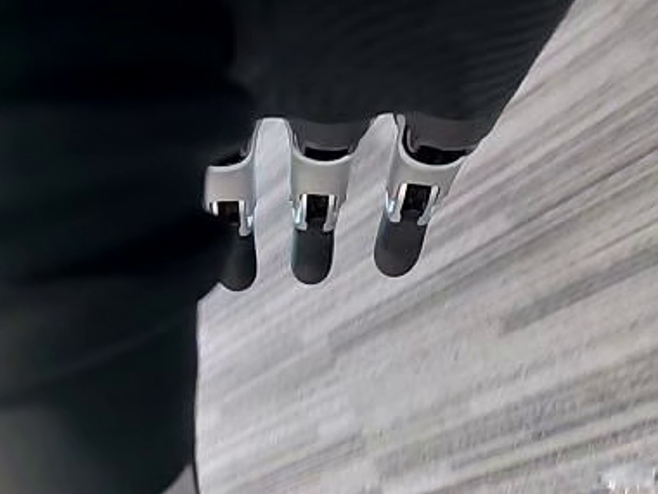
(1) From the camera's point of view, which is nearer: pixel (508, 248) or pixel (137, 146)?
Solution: pixel (137, 146)
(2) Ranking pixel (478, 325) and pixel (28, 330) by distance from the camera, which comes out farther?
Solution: pixel (478, 325)
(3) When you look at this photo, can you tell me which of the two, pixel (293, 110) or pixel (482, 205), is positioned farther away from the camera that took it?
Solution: pixel (482, 205)
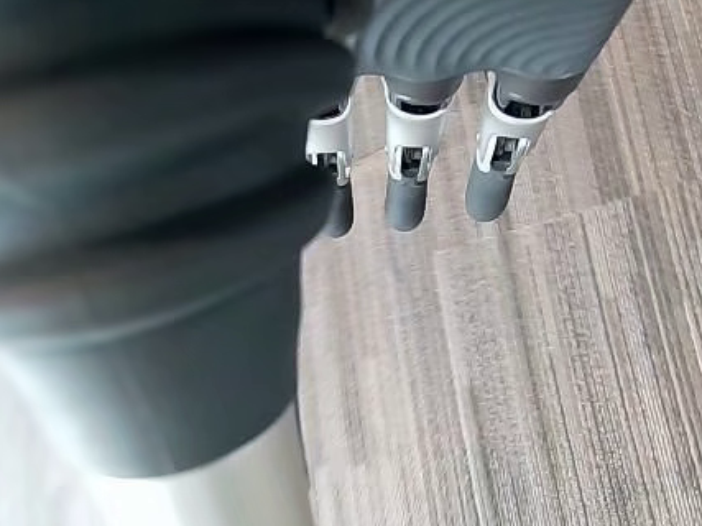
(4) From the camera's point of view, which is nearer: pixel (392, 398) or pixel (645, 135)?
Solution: pixel (645, 135)
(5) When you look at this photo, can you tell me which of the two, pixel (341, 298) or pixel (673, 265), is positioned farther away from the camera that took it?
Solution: pixel (341, 298)
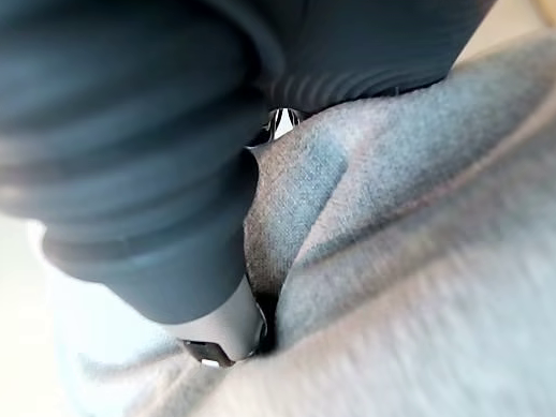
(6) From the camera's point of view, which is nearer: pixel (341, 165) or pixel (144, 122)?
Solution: pixel (144, 122)
